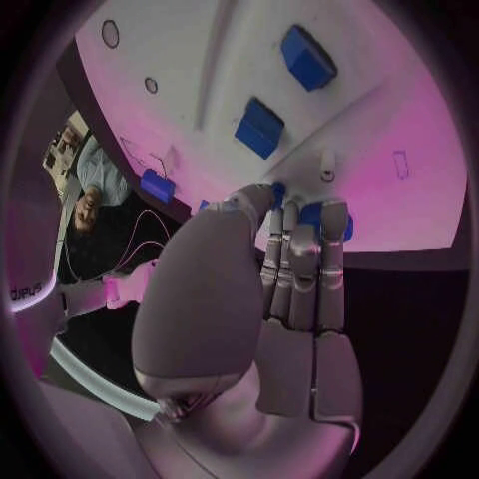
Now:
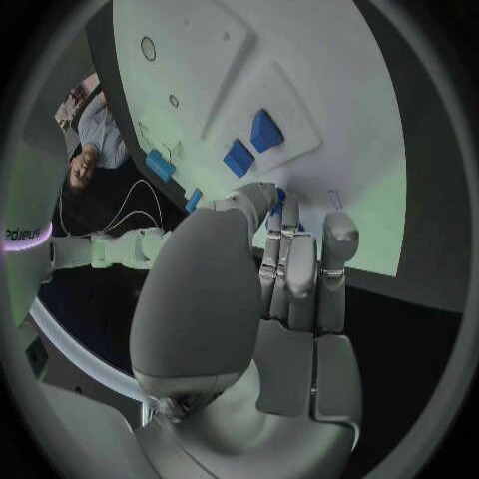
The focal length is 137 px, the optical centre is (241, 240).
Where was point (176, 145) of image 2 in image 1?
[168, 151]
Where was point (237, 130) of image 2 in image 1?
[250, 85]
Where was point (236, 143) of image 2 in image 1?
[251, 104]
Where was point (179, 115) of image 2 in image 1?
[161, 104]
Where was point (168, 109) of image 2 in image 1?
[146, 101]
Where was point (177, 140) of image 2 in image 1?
[168, 144]
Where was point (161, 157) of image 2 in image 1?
[156, 175]
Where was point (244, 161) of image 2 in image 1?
[271, 128]
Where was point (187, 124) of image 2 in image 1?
[174, 112]
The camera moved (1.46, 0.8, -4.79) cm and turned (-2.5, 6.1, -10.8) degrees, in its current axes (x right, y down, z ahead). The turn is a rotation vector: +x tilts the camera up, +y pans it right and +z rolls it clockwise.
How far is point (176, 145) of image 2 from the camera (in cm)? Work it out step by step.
In image 1: (168, 151)
Lens distortion: too large to triangulate
Depth by eye ≈ 16.3 cm
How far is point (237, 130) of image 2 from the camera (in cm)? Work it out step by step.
In image 1: (250, 85)
Lens distortion: too large to triangulate
Depth by eye ≈ 9.8 cm
